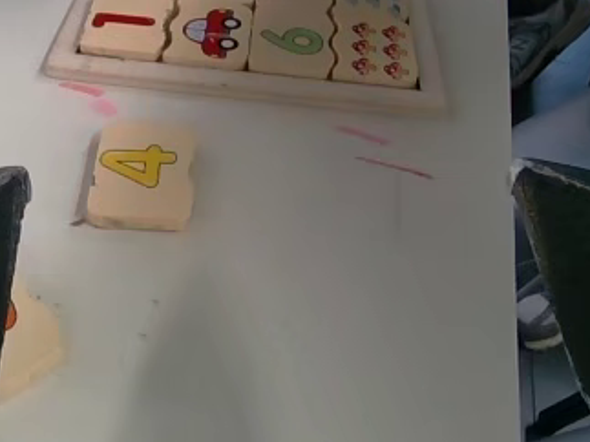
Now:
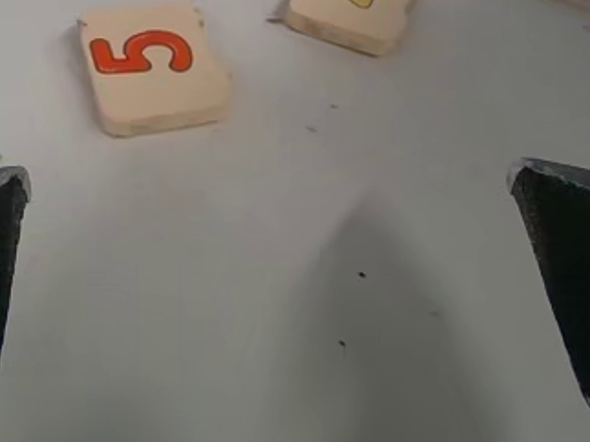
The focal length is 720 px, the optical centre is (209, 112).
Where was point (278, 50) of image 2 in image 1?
[90, 257]
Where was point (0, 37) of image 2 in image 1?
out of view
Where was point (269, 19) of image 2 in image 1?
[72, 222]
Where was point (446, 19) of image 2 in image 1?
[225, 164]
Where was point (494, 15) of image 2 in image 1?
[263, 145]
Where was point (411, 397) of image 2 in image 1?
out of view
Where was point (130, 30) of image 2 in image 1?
out of view
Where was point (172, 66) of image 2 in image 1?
out of view
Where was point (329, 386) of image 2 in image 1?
out of view
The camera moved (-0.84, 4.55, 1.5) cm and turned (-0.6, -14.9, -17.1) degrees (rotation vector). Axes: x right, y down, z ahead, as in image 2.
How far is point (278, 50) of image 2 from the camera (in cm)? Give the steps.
Same point in image 1: (90, 257)
Lens distortion: small
Corrected for the turn = (90, 257) rotated by (0.6, 14.9, 17.1) degrees = (240, 234)
Parallax in y = 234 − 50 = 184 px
Pixels from centre = 234 − 112 = 122 px
Depth = (focal length × move down − pixels from centre × move ahead) ÷ parallax = (720 × 4.55 − 122 × 1.5) ÷ 184 = (3276 − 183) ÷ 184 = 3093 ÷ 184 = 16.8 cm
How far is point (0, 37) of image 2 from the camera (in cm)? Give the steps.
Same point in image 1: out of view, so can't triangulate
Depth ≈ 16.0 cm
